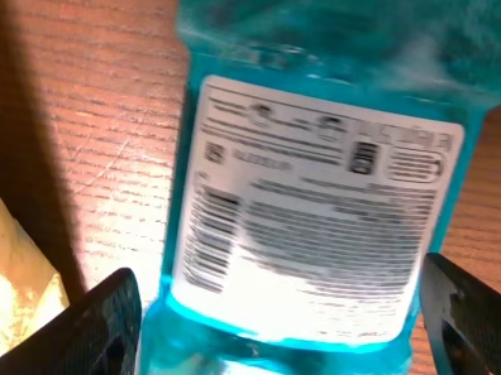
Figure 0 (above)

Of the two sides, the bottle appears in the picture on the right.
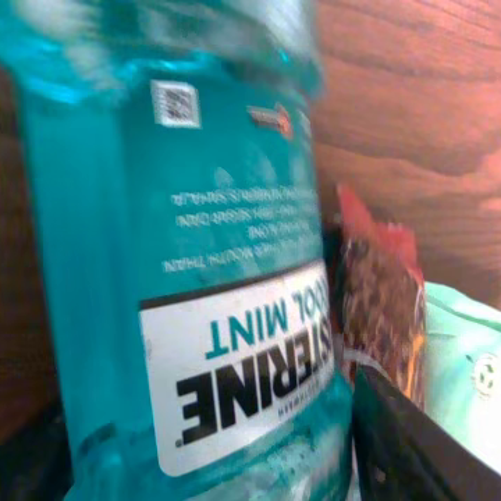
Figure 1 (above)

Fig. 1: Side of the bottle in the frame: left.
